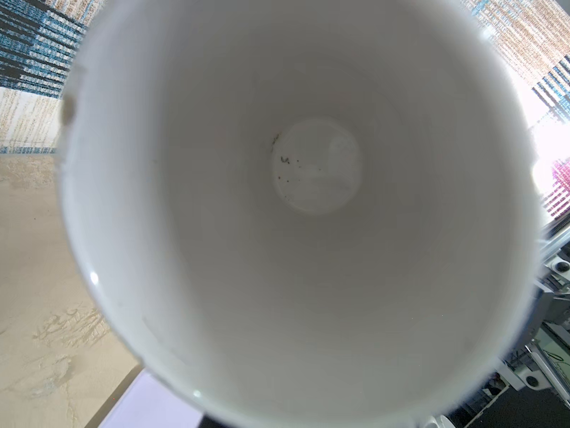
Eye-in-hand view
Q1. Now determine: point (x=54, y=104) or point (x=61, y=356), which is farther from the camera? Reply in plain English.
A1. Point (x=54, y=104), by depth.

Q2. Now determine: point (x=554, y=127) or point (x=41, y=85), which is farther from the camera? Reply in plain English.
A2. Point (x=554, y=127), by depth.

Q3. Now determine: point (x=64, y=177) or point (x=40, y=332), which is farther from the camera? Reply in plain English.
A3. Point (x=40, y=332), by depth.

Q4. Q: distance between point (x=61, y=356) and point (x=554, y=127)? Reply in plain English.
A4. My estimate is 102.8 cm.

